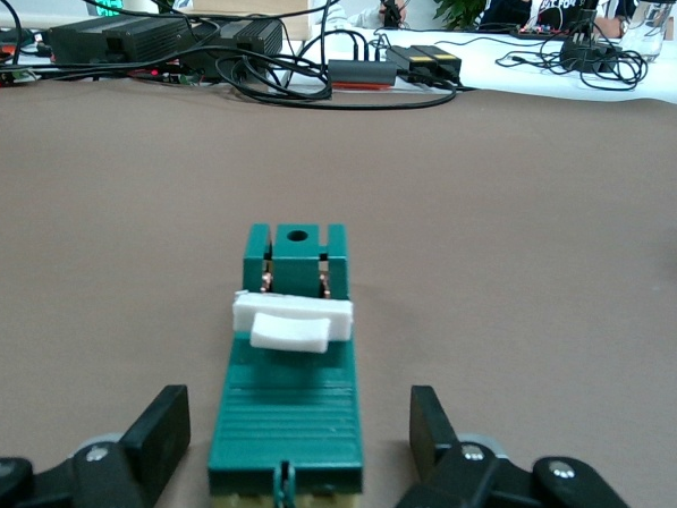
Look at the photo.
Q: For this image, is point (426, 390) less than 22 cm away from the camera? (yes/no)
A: Yes.
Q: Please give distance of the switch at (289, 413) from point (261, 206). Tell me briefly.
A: 19.1 cm
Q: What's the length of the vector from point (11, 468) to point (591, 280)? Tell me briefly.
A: Around 25.9 cm.
